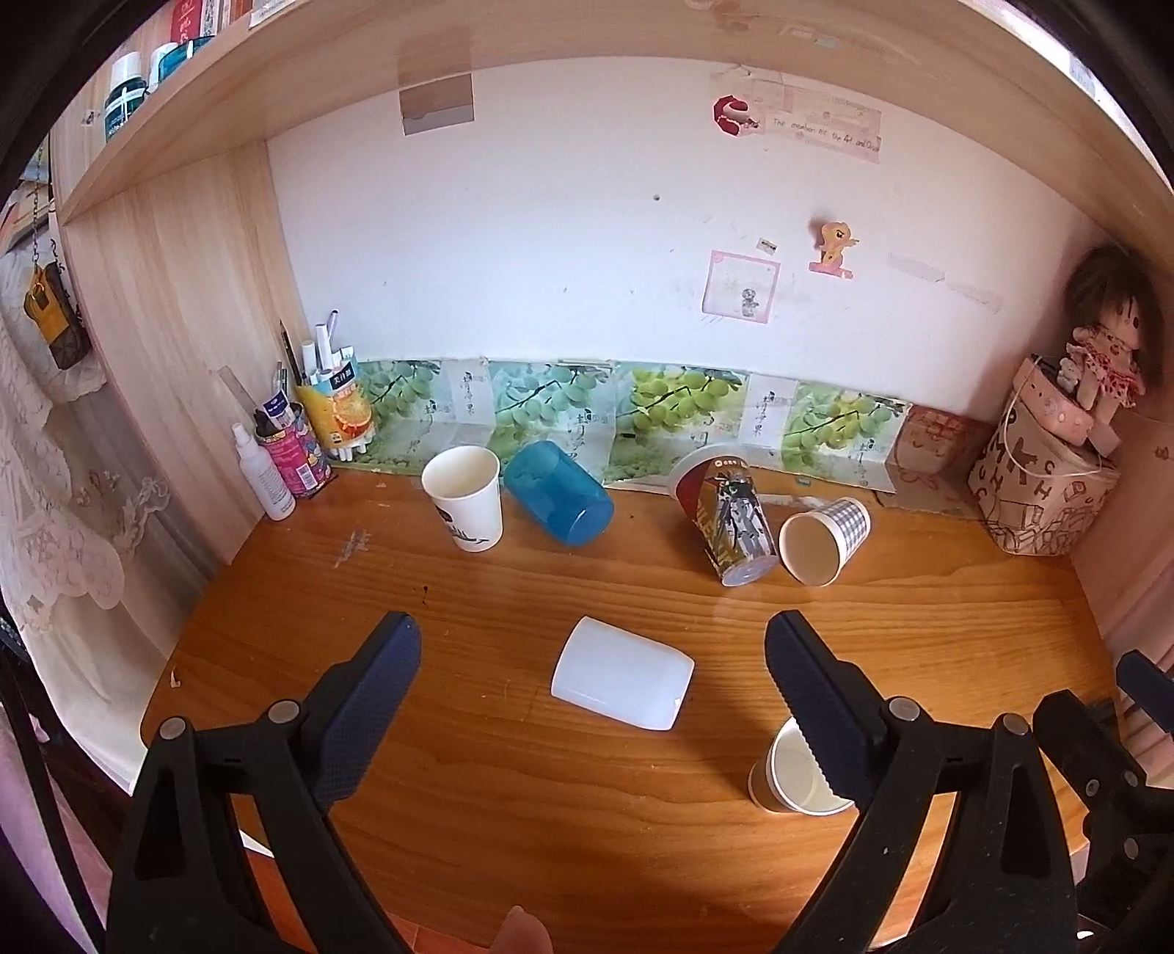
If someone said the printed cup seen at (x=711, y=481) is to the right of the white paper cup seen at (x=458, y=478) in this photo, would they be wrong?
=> No
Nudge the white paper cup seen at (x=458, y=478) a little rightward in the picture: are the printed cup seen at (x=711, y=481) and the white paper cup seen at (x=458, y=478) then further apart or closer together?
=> Closer together
